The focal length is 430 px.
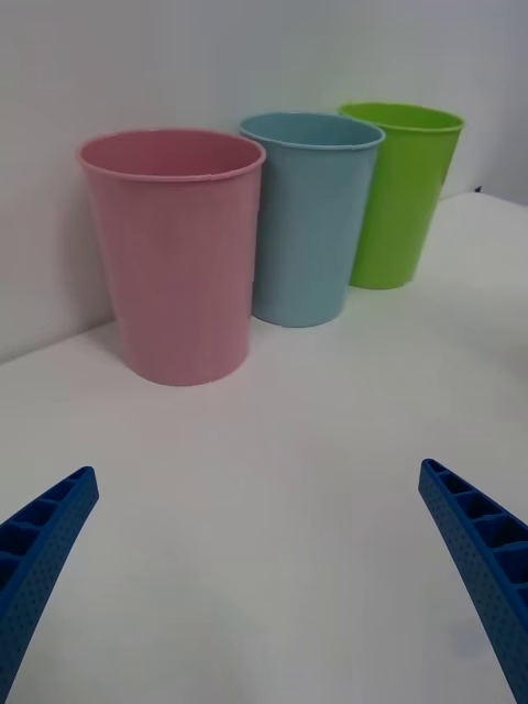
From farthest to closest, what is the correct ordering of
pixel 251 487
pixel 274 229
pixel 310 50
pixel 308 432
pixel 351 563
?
pixel 310 50 > pixel 274 229 > pixel 308 432 > pixel 251 487 > pixel 351 563

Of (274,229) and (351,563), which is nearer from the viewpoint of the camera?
(351,563)

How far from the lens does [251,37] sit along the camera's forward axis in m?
0.477

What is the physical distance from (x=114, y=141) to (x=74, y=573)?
38.0 centimetres

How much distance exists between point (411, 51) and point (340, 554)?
27.68 inches

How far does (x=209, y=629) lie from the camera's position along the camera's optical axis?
279mm

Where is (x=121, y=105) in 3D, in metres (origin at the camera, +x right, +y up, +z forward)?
(-0.141, 0.250, 0.430)

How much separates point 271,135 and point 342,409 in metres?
0.346

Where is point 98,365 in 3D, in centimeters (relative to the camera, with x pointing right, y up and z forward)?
(-18.6, -1.3, 49.0)

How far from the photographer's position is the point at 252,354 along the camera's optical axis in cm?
51.8

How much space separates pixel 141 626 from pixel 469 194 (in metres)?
1.052

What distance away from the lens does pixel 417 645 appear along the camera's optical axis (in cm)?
27.5

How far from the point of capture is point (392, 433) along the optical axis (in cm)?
42.0

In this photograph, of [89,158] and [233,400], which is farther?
[233,400]

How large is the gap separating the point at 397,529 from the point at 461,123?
1.653 feet

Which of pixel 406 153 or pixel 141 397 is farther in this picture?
pixel 406 153

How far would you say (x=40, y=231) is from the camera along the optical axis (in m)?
0.443

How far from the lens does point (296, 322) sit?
562mm

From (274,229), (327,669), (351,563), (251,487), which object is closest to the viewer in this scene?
(327,669)

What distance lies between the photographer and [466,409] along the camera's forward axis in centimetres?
44.8

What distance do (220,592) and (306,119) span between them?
526mm

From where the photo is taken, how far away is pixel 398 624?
0.934ft

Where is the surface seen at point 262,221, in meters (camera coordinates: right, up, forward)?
(0.000, 0.150, 0.487)
